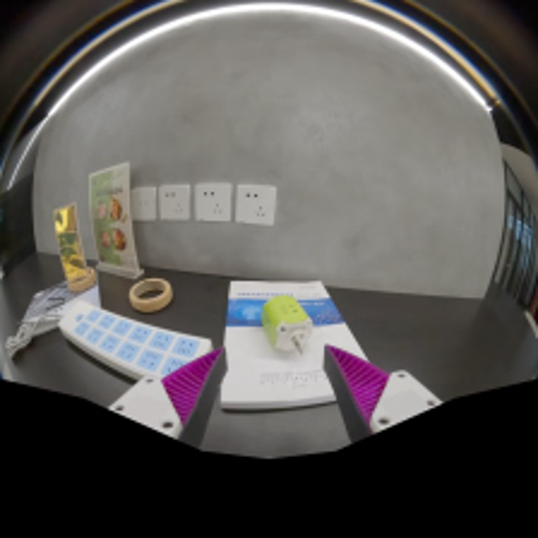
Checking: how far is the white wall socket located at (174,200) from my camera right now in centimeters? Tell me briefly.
It's roughly 45.8 cm from the lens.
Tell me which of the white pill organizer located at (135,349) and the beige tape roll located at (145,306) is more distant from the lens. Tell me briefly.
The beige tape roll is deeper.
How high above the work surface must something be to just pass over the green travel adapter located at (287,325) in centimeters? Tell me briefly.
It reaches 7.9 cm.
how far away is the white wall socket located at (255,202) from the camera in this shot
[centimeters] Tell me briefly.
44.9 cm from the camera.
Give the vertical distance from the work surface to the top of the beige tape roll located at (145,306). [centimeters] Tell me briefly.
Its top is 2.5 cm up.
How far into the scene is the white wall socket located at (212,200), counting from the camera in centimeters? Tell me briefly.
That's 45.3 cm.
